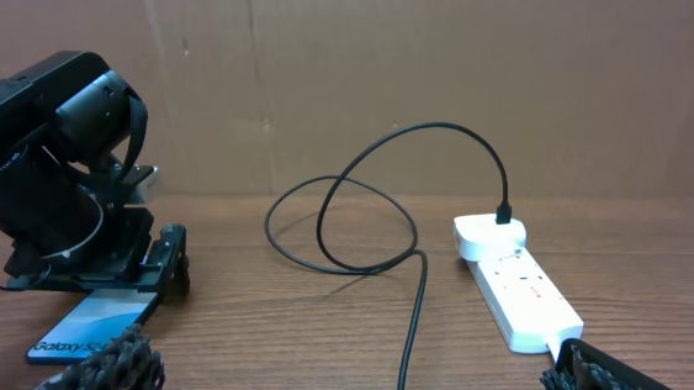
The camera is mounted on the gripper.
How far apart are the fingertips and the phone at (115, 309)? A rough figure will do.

0.38 meters

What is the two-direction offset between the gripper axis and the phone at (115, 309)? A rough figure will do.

0.24 meters left; 0.17 meters down

